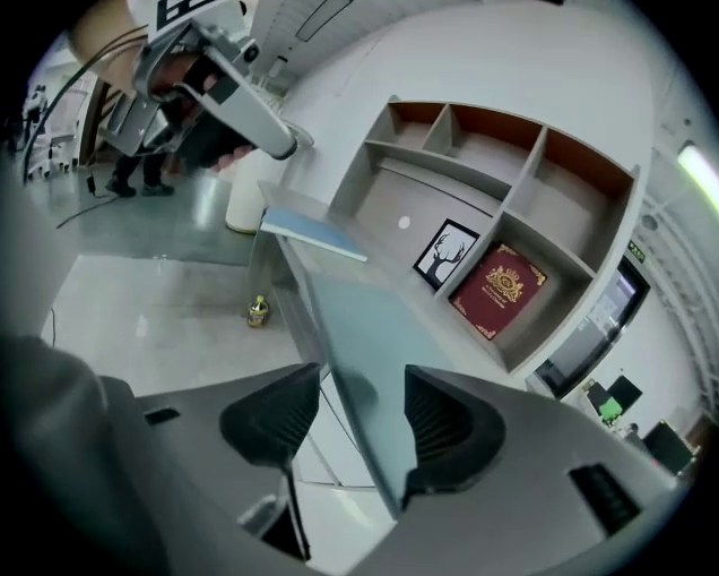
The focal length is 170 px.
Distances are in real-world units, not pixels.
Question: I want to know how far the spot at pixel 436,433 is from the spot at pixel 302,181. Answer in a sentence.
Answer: It comes to 165.7 cm.

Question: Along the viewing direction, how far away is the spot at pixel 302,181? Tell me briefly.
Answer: About 128.8 cm.

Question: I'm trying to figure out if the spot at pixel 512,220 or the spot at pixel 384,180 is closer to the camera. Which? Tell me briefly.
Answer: Closer: the spot at pixel 512,220

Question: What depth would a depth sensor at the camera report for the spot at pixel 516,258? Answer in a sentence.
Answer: It's roughly 33.7 cm from the lens.

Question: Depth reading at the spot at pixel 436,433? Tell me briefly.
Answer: Estimated at 6.2 cm.

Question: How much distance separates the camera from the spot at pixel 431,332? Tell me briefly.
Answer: Estimated at 24.6 cm.

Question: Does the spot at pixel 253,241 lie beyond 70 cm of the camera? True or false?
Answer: True

